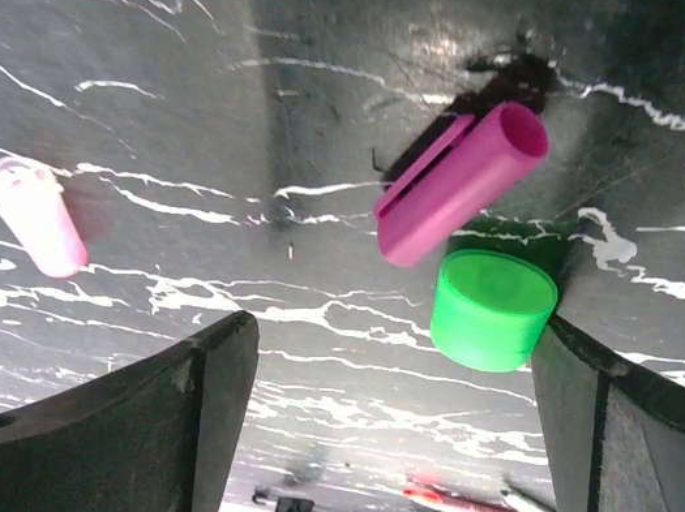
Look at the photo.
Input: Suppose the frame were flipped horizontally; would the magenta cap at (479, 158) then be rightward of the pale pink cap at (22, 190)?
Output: no
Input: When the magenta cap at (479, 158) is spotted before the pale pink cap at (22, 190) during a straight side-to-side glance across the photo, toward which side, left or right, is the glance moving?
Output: left
